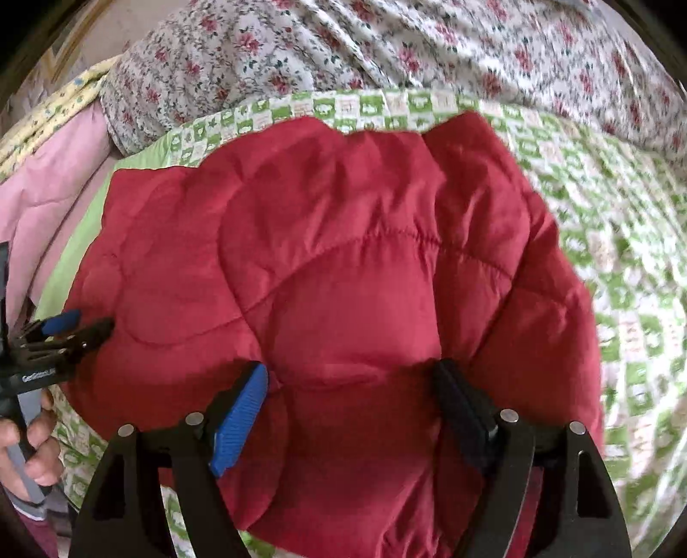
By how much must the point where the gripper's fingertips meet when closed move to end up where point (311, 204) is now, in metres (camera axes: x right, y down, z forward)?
(-0.020, -0.083, 0.002)

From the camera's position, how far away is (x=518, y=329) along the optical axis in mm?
95

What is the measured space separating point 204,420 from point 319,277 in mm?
74

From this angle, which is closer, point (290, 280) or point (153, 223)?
point (290, 280)

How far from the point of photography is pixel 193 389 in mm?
102

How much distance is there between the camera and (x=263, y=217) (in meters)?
0.13

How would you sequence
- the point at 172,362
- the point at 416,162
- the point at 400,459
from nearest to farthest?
1. the point at 400,459
2. the point at 172,362
3. the point at 416,162

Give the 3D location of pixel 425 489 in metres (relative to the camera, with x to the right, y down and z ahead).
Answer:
(0.030, 0.076, 0.078)

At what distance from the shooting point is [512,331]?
97mm

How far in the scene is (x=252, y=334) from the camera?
11.2 cm

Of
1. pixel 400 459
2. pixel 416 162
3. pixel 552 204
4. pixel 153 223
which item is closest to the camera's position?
pixel 400 459

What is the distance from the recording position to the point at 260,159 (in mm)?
167

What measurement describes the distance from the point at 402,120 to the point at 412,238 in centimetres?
32.6

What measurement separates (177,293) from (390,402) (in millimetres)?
116

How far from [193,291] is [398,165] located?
0.13 metres

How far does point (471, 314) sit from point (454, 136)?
14.0 cm

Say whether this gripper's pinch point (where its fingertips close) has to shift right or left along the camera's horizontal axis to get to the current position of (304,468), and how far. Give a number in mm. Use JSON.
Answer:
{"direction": "left", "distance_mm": 18}

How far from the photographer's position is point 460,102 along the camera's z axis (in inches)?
11.95

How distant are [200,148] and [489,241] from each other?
21.89 inches

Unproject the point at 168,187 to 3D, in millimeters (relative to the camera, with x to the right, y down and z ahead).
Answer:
(-181, -107, 206)

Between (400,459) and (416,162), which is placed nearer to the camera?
(400,459)

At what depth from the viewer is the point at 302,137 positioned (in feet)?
0.58

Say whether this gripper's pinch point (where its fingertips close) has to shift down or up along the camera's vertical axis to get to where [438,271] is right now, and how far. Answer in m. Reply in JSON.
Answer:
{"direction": "up", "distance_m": 0.046}

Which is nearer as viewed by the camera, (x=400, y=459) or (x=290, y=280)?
(x=400, y=459)

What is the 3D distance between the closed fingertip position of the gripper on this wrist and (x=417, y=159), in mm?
122

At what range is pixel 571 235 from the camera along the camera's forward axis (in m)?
0.18

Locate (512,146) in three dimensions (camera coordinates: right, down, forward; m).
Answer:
(0.226, -0.202, 0.268)
